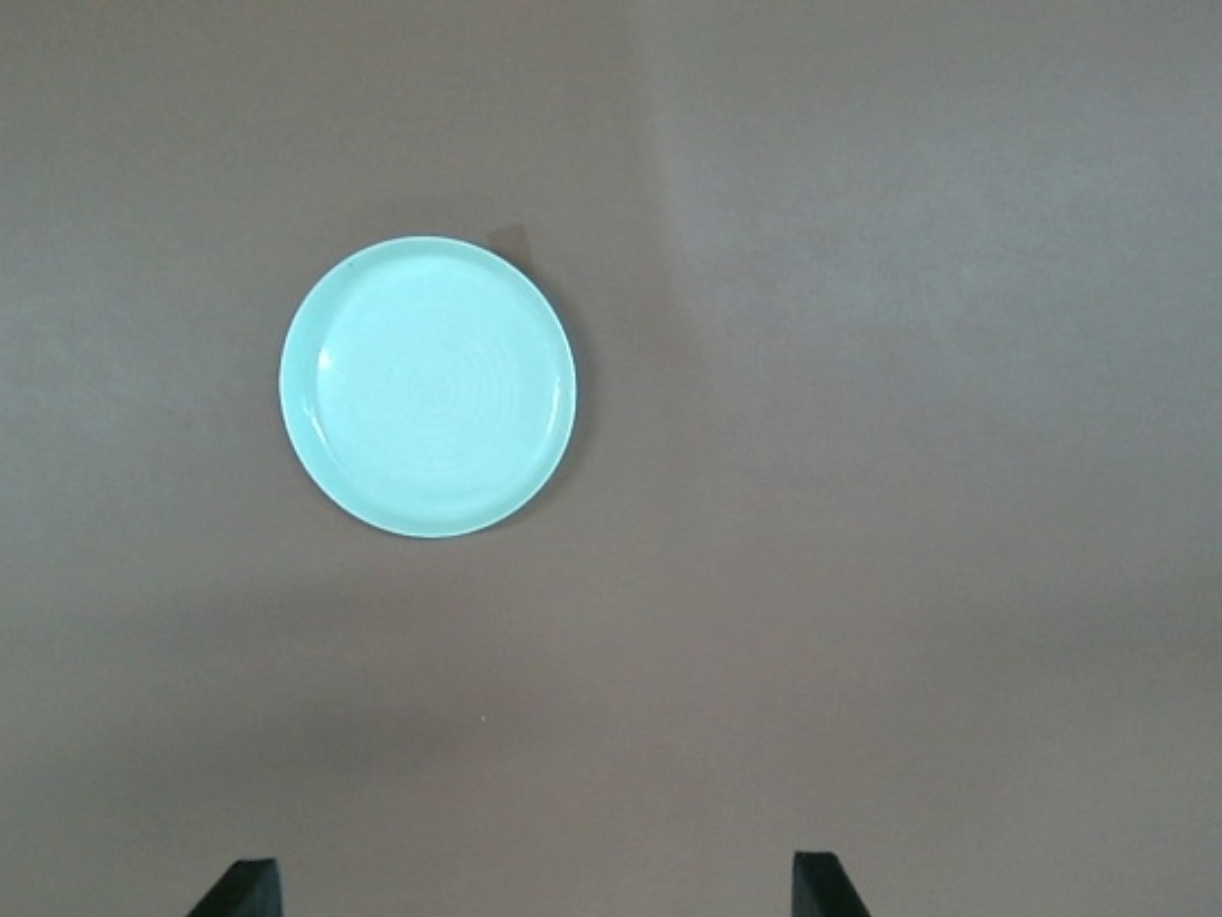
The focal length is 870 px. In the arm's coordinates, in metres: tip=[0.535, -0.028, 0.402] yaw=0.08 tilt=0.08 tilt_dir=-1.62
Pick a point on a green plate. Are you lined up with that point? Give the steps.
Green plate: at (429, 387)
Where the gripper would land: (586, 533)
Offset right in the picture ≈ -0.099 m
Offset up in the picture ≈ 0.096 m
Picture right, in the arm's axes = (cos(yaw), sin(yaw)) = (cos(0.08), sin(0.08)) = (0.997, 0.080)
Picture up, in the arm's axes = (-sin(yaw), cos(yaw)) = (-0.080, 0.997)
Move = offset right * picture right + offset up * picture up = -0.099 * (0.997, 0.080) + 0.096 * (-0.080, 0.997) = (-0.106, 0.088) m
Target = tip + move = (0.535, -0.028) + (-0.106, 0.088) = (0.429, 0.060) m
Distance to move = sqrt((-0.106)^2 + 0.088^2) = 0.138 m
Lined up (within 0.02 m)? 0.138 >= 0.02, so no
